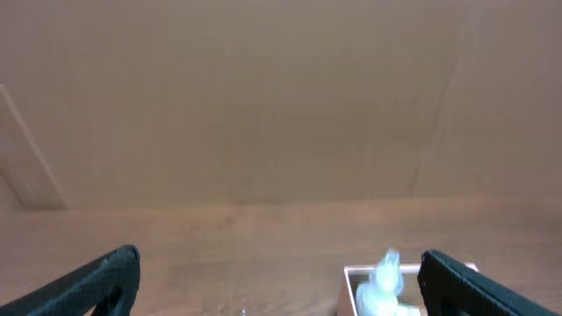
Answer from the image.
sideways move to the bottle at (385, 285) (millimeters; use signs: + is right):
110
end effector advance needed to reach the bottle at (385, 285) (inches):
5.6
